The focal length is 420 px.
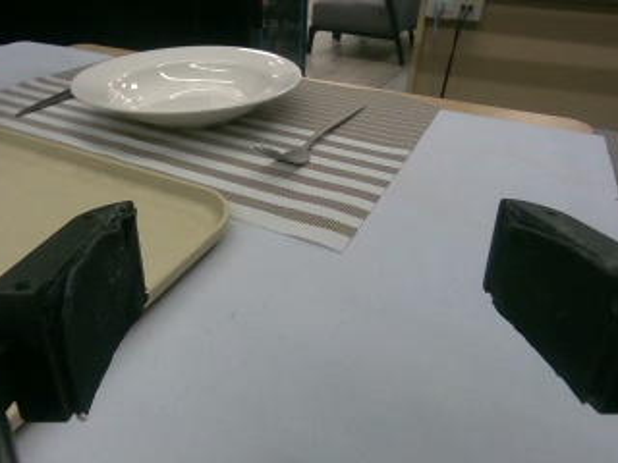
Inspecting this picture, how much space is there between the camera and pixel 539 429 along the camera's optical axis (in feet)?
0.52

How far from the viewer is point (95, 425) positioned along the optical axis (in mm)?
153

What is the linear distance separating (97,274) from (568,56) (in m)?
1.61

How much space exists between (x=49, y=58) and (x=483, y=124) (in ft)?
1.86

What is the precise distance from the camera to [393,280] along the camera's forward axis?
224 millimetres

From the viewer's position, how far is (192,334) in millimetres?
190

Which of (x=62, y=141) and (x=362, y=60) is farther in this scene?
(x=362, y=60)

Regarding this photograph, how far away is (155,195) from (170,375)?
0.14 m

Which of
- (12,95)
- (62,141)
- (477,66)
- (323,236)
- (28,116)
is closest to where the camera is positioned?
(323,236)

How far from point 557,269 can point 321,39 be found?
167.57 inches

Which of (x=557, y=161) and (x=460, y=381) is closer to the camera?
(x=460, y=381)

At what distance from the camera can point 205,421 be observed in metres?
0.16

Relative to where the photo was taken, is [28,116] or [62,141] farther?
[28,116]

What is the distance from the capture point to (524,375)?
179mm

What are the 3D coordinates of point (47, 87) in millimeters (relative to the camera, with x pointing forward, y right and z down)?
(459, -298, -164)

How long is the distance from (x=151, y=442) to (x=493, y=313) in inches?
6.35

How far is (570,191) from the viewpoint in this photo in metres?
0.31

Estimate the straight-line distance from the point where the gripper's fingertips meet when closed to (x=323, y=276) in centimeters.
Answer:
11.4

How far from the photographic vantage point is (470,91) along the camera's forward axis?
4.877 ft

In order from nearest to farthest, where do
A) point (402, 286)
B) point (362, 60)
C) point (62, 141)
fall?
point (402, 286), point (62, 141), point (362, 60)

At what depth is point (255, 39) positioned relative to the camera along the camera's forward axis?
1607mm

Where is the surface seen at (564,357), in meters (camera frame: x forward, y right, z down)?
(0.080, 0.048, 0.024)

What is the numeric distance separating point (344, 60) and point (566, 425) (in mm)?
3536

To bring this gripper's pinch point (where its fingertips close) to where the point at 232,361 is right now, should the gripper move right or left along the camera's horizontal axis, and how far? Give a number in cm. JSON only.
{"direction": "left", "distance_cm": 3.5}

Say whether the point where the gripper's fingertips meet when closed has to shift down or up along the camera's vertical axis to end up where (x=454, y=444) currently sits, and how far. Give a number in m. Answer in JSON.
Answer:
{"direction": "down", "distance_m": 0.070}

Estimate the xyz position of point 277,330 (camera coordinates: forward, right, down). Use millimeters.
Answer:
(194, -15, 46)

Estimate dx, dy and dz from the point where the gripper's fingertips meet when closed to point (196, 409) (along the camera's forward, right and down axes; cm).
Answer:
(4.7, -4.6, 6.3)
